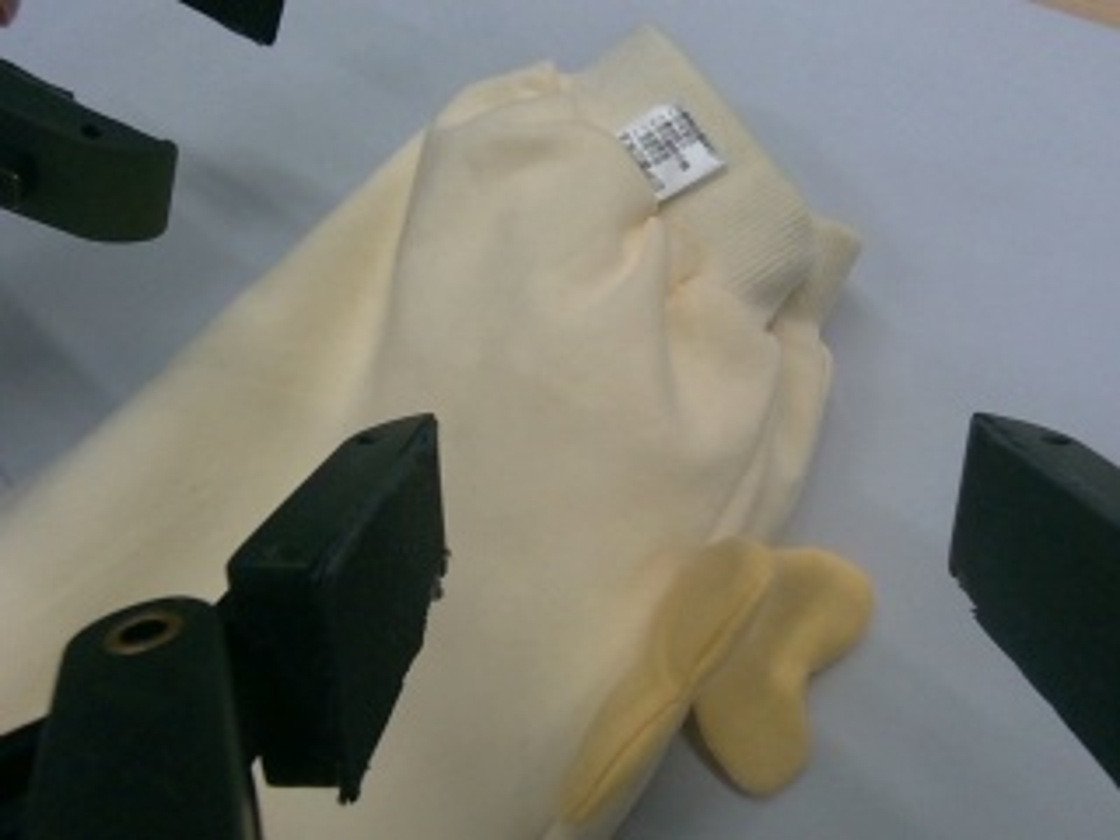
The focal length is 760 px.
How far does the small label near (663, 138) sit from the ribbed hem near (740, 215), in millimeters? roughly 23 millimeters
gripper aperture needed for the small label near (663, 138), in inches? I'd put it at 0.6 inches.
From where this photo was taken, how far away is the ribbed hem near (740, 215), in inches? Roughly 5.9 inches.
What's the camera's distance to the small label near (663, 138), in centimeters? Roughly 15.5 centimeters.
